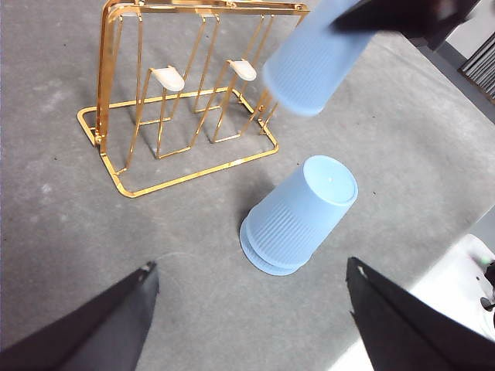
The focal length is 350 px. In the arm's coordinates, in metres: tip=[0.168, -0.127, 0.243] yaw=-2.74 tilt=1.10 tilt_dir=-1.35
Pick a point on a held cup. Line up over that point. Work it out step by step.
Held cup: pixel (312, 66)
Where the gripper would land: below the image
Error right in the image ≈ 0.057 m
Error up in the image ≈ 0.201 m
Image right, in the arm's axes = (cos(yaw), sin(yaw)) = (cos(-2.74), sin(-2.74)) = (-0.920, -0.391)
Image up, in the arm's axes = (-sin(yaw), cos(yaw)) = (0.391, -0.920)
Move = error right × image right + error up × image up = 0.057 × (-0.920, -0.391) + 0.201 × (0.391, -0.920) = (0.026, -0.207) m
New position = tip + move = (0.168, -0.127) + (0.026, -0.207) = (0.194, -0.334) m
Distance to move = √(0.026² + (-0.207)²) = 0.209 m
Lined up before moving (within 0.02 m)? 0.209 ≥ 0.02, so no
